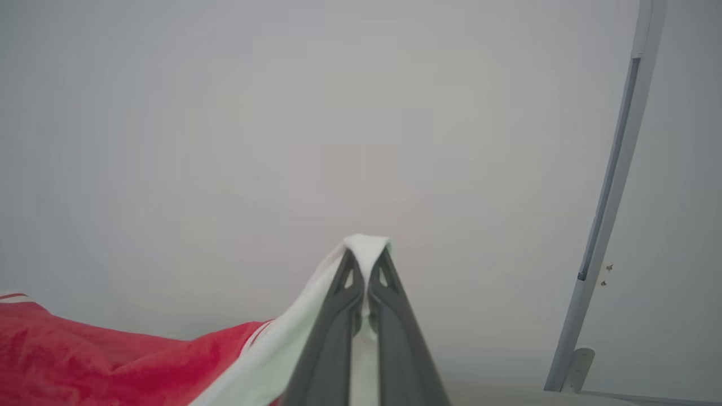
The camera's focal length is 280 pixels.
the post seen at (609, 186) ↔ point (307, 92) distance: 51 centimeters
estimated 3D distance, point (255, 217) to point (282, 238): 7 centimeters
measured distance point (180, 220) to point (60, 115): 36 centimeters
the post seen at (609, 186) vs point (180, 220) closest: the post seen at (609, 186)
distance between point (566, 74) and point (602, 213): 24 centimeters
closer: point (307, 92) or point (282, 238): point (307, 92)
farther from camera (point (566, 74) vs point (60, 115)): point (60, 115)
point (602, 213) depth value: 45 centimeters
